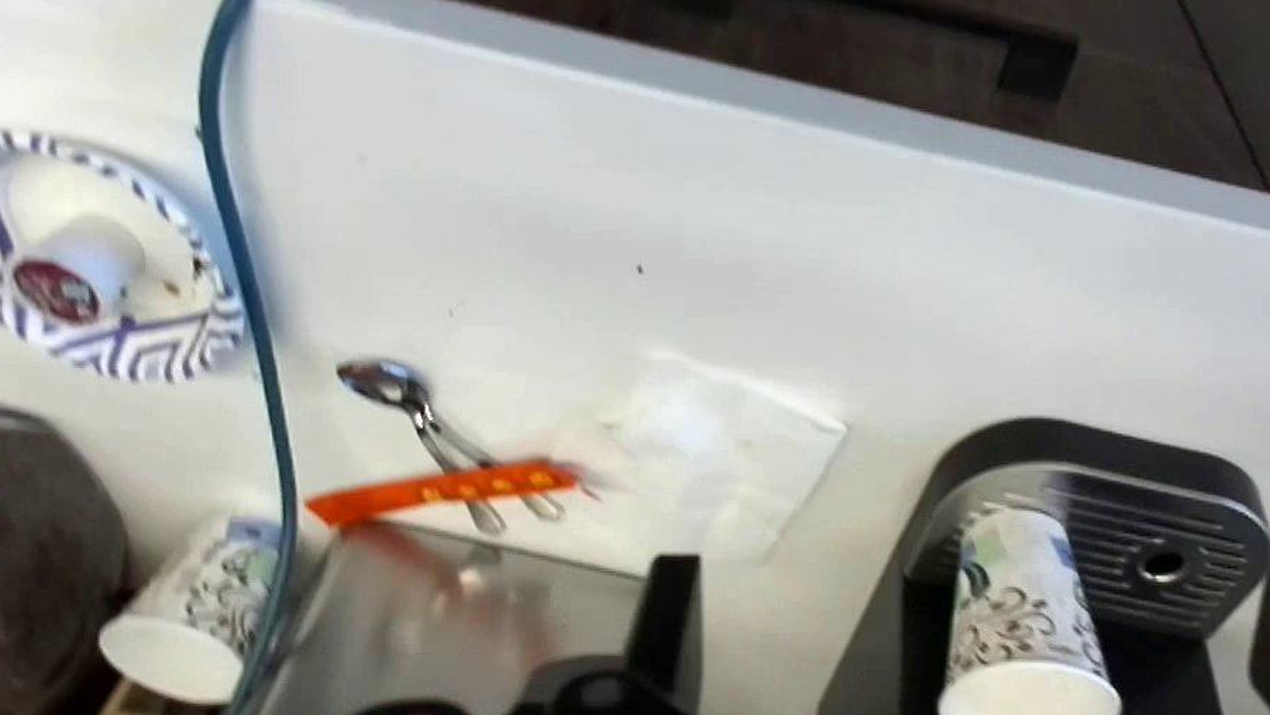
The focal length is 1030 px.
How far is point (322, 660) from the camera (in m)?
0.612
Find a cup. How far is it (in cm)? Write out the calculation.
Pixel: (175, 642)
Opposite edges: (155, 690), (227, 515)
Size in the image = √((227 - 155)² + (690 - 515)²) = 189 px
Physical size ≈ 11.7 cm
Distance = focal length × physical size / size in the image = 1030 × 11.7 / 189 = 63.8 cm
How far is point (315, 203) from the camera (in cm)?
53.2
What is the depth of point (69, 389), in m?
0.636
